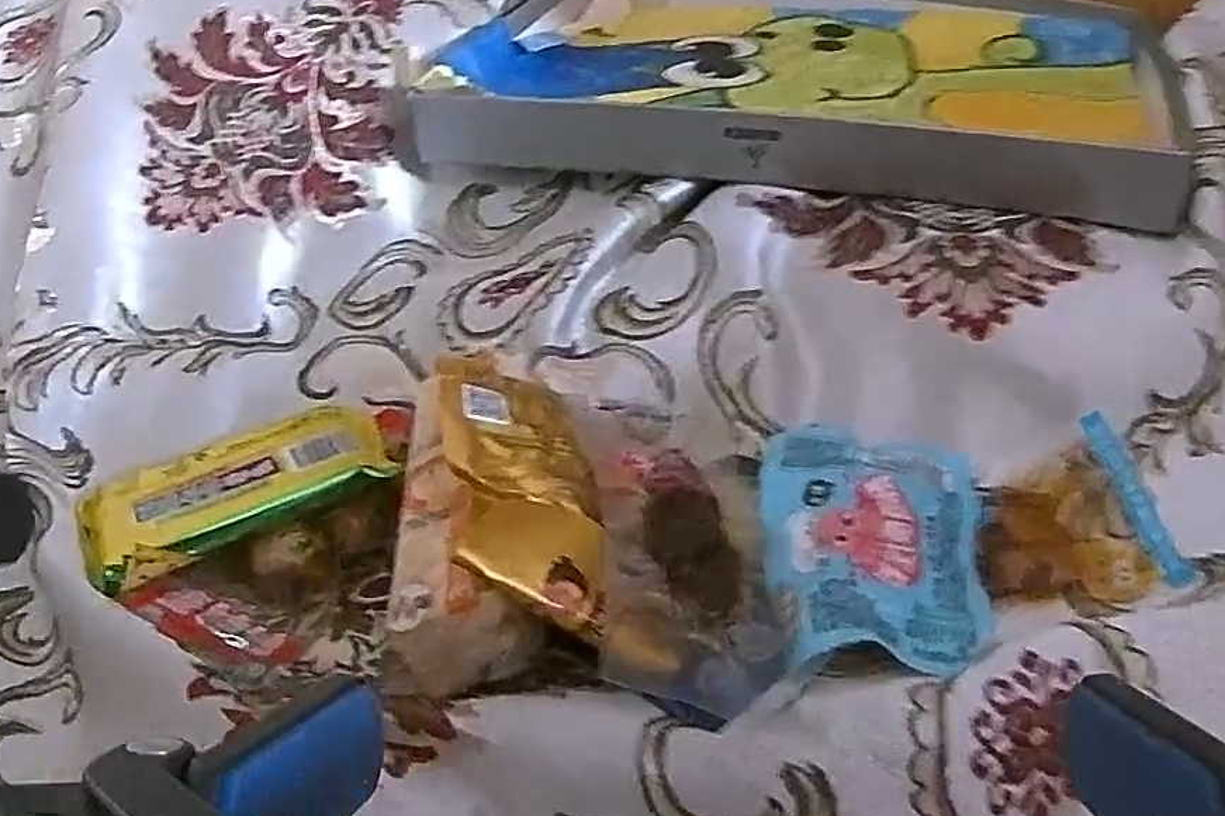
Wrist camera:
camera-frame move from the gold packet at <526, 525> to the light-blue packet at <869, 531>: 91 millimeters right, 4 millimeters down and 23 millimeters forward
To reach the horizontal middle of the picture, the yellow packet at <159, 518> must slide right.
